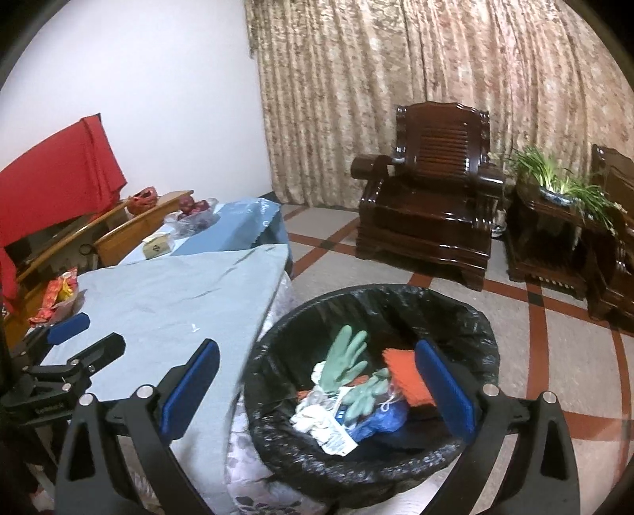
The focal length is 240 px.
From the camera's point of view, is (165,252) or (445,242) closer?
(165,252)

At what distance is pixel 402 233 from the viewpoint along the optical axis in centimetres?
126.3

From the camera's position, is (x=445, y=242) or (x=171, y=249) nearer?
(x=171, y=249)

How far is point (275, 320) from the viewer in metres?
0.446

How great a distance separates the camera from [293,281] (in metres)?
1.411

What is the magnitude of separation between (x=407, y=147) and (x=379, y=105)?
0.513 metres

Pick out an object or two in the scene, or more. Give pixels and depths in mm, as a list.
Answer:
- armchair [428,206]: 1233 mm
- trash bin [373,392]: 328 mm

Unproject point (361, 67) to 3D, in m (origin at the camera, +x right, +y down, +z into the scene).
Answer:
(0.379, -1.740, 1.528)

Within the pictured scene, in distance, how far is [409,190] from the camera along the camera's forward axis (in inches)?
60.99

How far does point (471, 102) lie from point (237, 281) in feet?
6.268

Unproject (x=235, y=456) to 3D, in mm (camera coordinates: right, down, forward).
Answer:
(-103, 235, 227)

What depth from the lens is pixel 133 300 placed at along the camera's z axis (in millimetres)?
551

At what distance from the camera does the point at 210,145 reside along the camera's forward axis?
76.72 inches

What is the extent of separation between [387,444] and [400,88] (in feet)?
6.917

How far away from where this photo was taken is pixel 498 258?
51.42 inches

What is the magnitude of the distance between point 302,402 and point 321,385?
0.151ft

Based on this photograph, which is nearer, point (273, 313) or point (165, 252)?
point (273, 313)

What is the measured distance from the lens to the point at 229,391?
29.1cm
